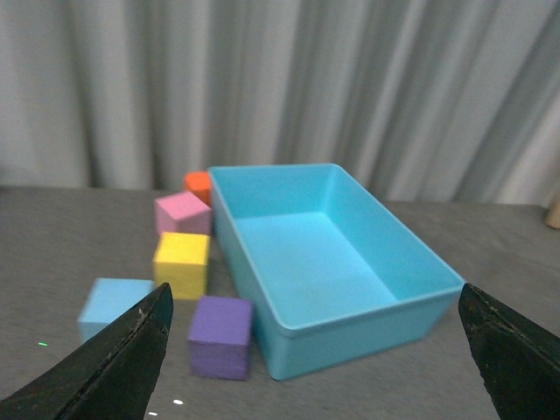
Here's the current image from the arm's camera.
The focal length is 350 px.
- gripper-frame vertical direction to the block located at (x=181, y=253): Down
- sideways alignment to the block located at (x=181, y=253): Left: 13.1 cm
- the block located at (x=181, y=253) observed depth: 43.0 cm
